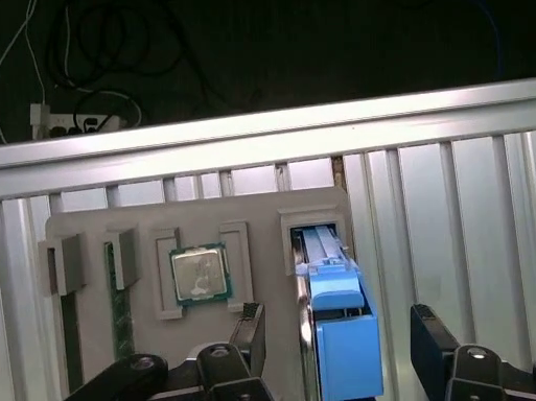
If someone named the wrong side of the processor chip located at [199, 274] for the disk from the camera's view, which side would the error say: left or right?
left
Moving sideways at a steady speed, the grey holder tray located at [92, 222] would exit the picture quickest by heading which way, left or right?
left
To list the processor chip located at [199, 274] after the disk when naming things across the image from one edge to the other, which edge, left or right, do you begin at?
right
